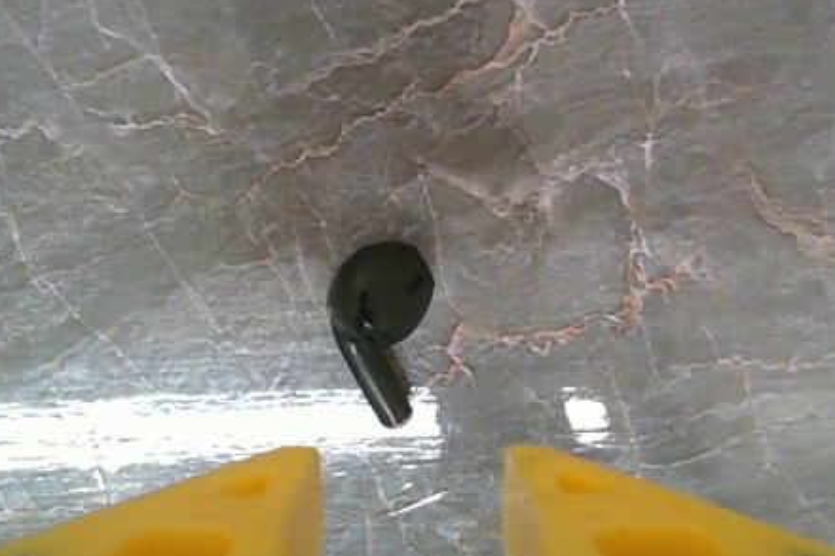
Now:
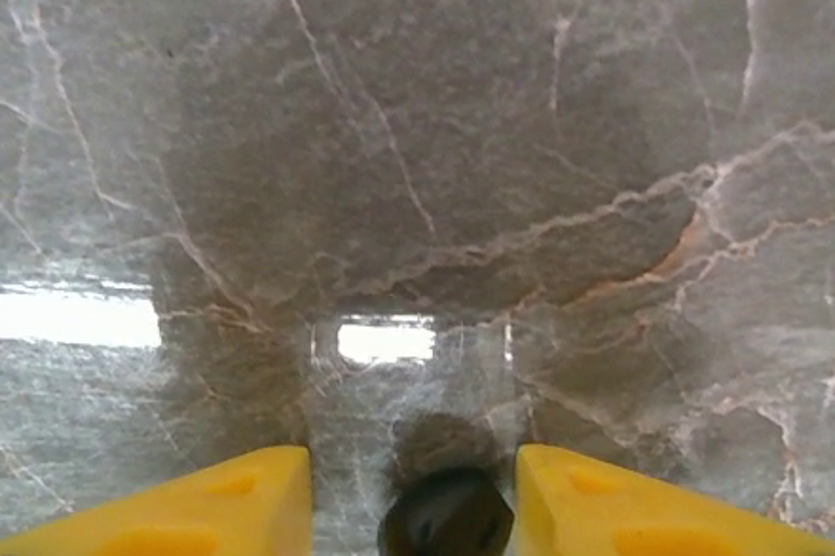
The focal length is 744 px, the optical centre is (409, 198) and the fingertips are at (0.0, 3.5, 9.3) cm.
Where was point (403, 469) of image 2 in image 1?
[335, 253]
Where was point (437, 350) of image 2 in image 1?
[348, 139]
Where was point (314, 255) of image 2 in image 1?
[251, 65]
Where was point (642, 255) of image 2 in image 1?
[484, 46]
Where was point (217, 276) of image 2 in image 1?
[183, 88]
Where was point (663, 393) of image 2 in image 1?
[522, 165]
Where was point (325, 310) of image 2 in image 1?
[263, 111]
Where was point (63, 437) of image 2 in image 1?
[71, 244]
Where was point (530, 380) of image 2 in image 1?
[421, 161]
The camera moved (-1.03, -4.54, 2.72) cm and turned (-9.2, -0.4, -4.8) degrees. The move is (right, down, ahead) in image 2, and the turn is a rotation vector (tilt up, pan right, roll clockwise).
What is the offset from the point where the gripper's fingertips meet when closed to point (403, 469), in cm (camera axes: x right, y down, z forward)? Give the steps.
Match in image 1: (335, 253)
Lens distortion: small
Corrected for the turn = (335, 253) rotated by (9.2, 0.4, 4.8) degrees = (341, 127)
Parallax in y = 127 − 469 = -342 px
Pixels from centre = 127 − 198 = -71 px
Depth = (focal length × move down − pixels from centre × move ahead) / parallax = (744 × (-4.54) − (-71) × 2.72) / (-342) = (-3377.76 − (-193.12)) / (-342) = -3184.64 / (-342) = 9.3 cm
Right of the camera = (x − centre x) × depth / focal length = (403 − 409) × 9.3 / 744 = -0.1 cm
Down from the camera = (y − centre y) × depth / focal length = (469 − 198) × 9.3 / 744 = 3.4 cm
Offset = (right, down, depth) − fingertips = (-0.1, 3.4, 9.3) − (0.0, 3.5, 9.3) = (-0.1, -0.1, 0.0) cm
Is that point where the fingertips would close? yes
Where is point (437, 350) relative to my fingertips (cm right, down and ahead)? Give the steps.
Match in image 1: (348, 139)
Lens distortion: small
Corrected for the turn = (348, 139) rotated by (9.2, 0.4, 4.8) degrees = (362, 11)
Parallax in y = 11 − 350 = -339 px
Pixels from centre = 11 − 198 = -187 px
Depth = (focal length × move down − pixels from centre × move ahead) / parallax = (744 × (-4.54) − (-187) × 2.72) / (-339) = (-3377.76 − (-508.64)) / (-339) = -2869.12 / (-339) = 8.5 cm
Right of the camera = (x − centre x) × depth / focal length = (437 − 409) × 8.5 / 744 = 0.3 cm
Down from the camera = (y − centre y) × depth / focal length = (350 − 198) × 8.5 / 744 = 1.7 cm
Offset = (right, down, depth) − fingertips = (0.3, 1.7, 8.5) − (0.0, 3.5, 9.3) = (0.3, -1.8, -0.8) cm
Is that point where the fingertips would close? no
